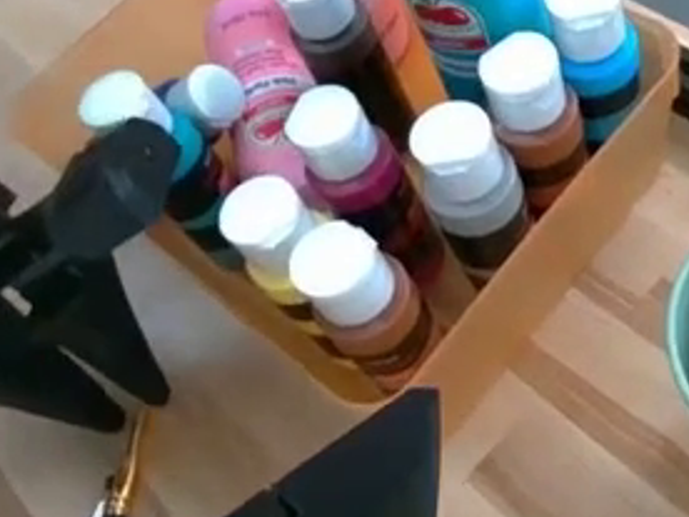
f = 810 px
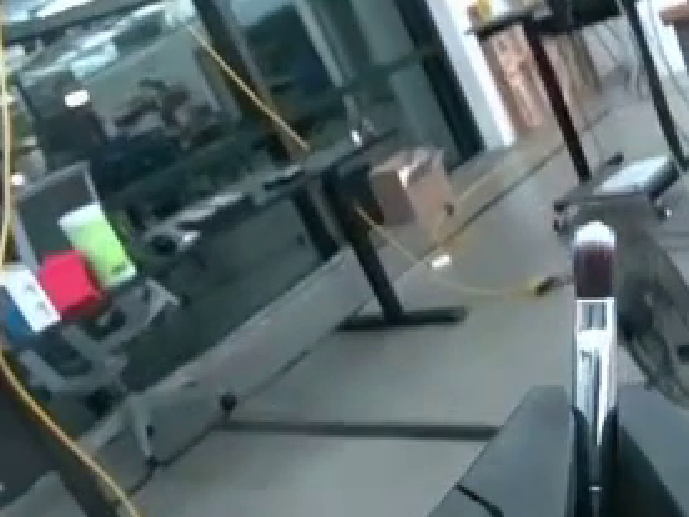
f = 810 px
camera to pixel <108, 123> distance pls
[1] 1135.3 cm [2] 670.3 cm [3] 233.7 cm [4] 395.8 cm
4
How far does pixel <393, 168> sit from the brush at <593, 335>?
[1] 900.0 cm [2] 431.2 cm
2
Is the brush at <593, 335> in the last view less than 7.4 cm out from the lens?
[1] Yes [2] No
2
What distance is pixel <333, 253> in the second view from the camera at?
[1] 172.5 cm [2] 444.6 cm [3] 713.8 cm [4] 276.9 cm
2
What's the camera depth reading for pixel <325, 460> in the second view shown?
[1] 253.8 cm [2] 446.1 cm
1
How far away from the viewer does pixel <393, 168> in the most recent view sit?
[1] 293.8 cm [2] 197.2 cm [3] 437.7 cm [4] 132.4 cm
3
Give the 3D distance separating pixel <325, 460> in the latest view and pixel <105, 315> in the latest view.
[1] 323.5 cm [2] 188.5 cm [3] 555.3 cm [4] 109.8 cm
4
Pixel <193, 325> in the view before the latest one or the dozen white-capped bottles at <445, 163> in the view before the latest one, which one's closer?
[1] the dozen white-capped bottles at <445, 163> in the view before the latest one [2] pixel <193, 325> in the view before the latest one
1
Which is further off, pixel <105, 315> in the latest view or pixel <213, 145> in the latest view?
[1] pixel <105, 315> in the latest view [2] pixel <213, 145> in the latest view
2
